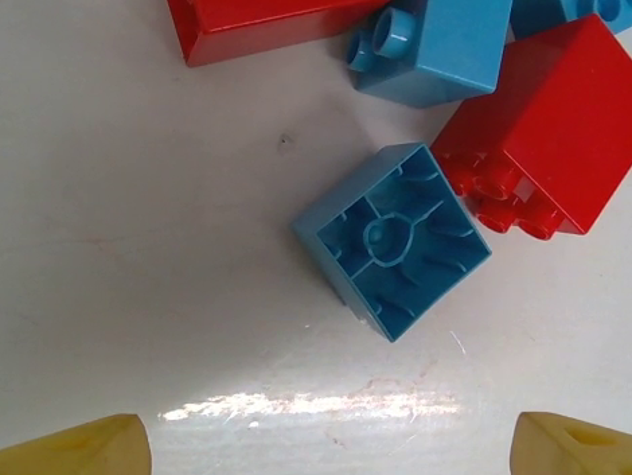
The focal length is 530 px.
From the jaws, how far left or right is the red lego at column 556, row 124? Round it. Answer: Right: 0.05 m
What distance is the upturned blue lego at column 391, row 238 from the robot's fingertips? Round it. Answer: 0.05 m
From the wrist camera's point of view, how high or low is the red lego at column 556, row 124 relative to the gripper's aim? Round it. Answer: Up: 0.05 m
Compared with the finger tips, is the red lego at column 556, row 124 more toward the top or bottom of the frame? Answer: Top
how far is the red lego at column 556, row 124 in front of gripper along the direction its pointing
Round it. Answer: 0.05 m
